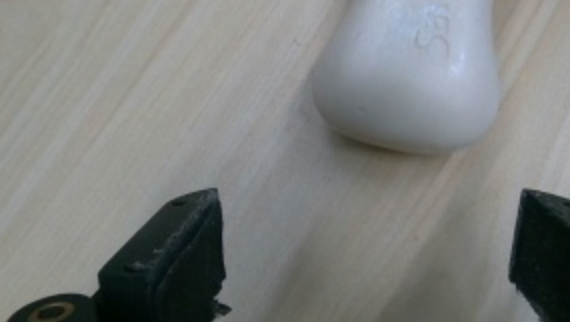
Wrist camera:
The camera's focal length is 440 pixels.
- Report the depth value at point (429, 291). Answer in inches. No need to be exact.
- 5 in
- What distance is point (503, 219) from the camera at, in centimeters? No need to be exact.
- 12 cm
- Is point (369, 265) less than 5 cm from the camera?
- no
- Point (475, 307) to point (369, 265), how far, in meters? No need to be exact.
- 0.03 m
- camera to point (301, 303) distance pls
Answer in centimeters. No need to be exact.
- 13 cm
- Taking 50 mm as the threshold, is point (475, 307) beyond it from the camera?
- yes
